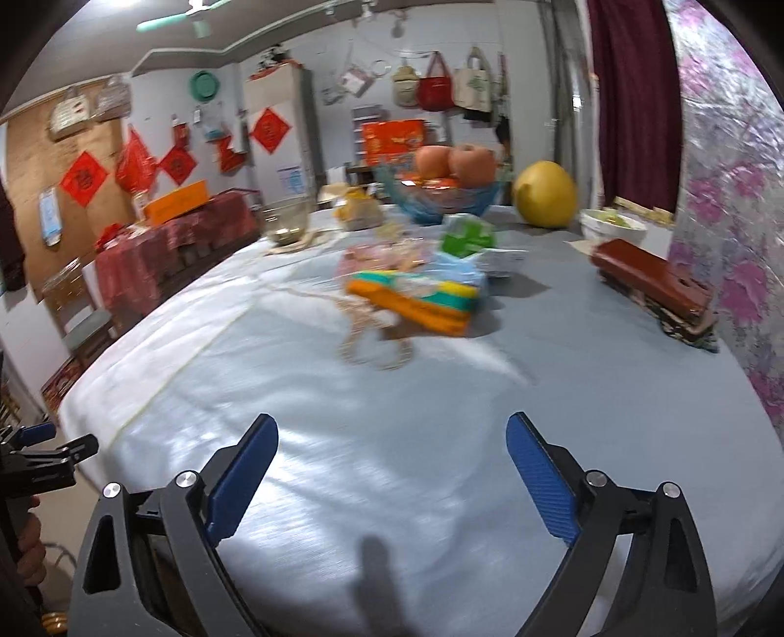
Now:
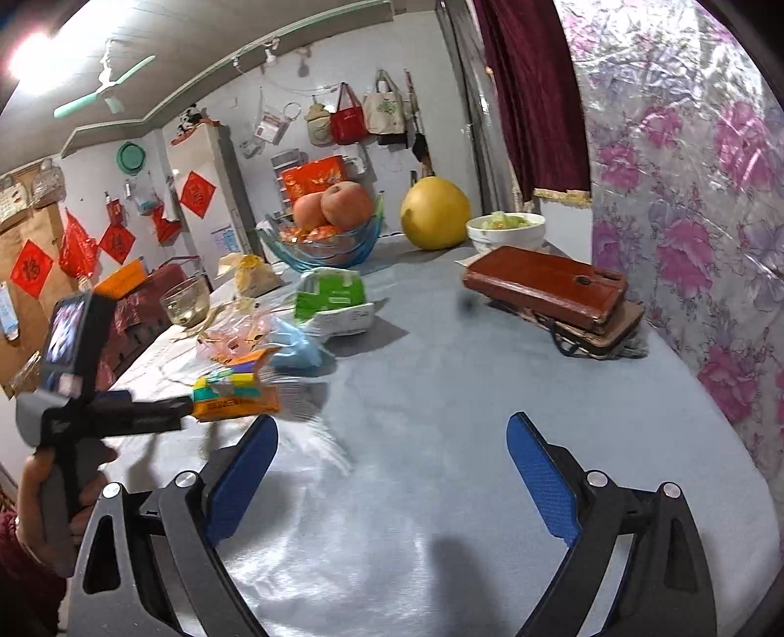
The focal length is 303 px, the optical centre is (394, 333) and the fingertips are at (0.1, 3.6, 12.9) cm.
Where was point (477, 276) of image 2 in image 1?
[604, 256]
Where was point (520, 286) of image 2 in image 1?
[639, 273]
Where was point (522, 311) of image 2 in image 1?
[633, 294]
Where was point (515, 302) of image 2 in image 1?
[631, 285]
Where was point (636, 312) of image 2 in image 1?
[712, 319]
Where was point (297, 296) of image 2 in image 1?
[445, 235]
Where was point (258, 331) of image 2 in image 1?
[416, 257]
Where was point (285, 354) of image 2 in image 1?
[462, 281]
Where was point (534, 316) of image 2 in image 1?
[644, 300]
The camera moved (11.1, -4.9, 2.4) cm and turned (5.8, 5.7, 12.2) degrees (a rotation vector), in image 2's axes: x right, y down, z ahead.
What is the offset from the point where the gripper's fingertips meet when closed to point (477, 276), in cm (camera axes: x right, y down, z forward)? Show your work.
In image 1: (604, 256)
Lens distortion: too large to triangulate
Estimated depth ≈ 28.2 cm
Right of the camera ≈ 8.0 cm
Down from the camera ≈ -5.6 cm
From the fingertips = (right, down, depth) − fingertips = (8.0, -5.6, 28.2) − (0.1, 3.6, 12.9) = (7.9, -9.2, 15.3) cm
Would the fingertips close on that exact spot? no
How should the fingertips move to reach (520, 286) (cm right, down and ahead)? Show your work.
In image 1: (639, 273)
Lens distortion: too large to triangulate
Estimated depth ≈ 24.5 cm
Right of the camera ≈ 10.9 cm
Down from the camera ≈ -4.1 cm
From the fingertips = (right, down, depth) − fingertips = (10.9, -4.1, 24.5) − (0.1, 3.6, 12.9) = (10.8, -7.7, 11.6) cm
Would the fingertips close on that exact spot? no
